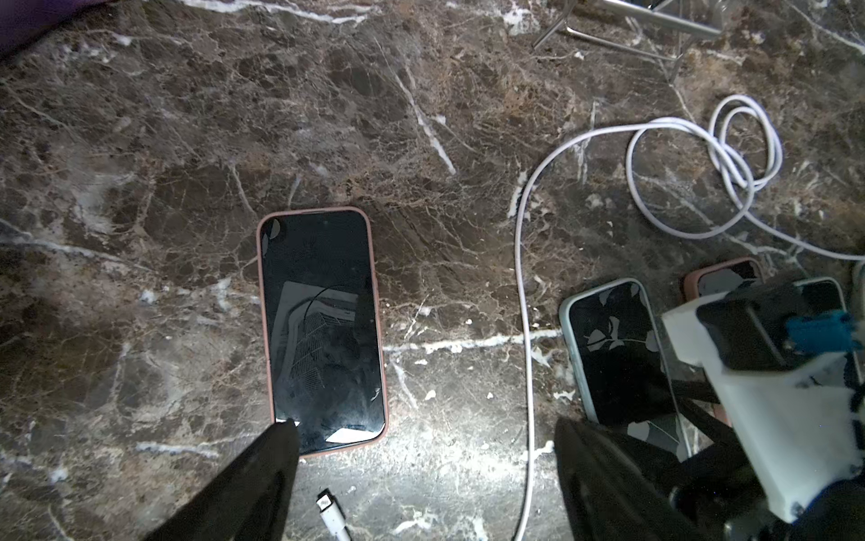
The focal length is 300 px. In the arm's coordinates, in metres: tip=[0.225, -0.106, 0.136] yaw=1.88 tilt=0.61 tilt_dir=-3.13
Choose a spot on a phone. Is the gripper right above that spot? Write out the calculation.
Phone: pixel (316, 269)
Where the gripper would land: (391, 359)
Offset right in the image ≈ -0.051 m
Offset up in the image ≈ 0.058 m
Image right, in the arm's axes = (cos(yaw), sin(yaw)) = (cos(1.88), sin(1.88)) = (-0.304, 0.953)
Image up, in the arm's axes = (-sin(yaw), cos(yaw)) = (-0.953, -0.304)
Move = offset right × image right + offset up × image up = -0.051 × (-0.304, 0.953) + 0.058 × (-0.953, -0.304) = (-0.040, -0.066) m
Target = tip + move = (0.225, -0.106) + (-0.040, -0.066) = (0.185, -0.172) m
Distance to move = √((-0.040)² + (-0.066)²) = 0.077 m
Lined up (within 0.02 m)? 0.077 ≥ 0.02, so no
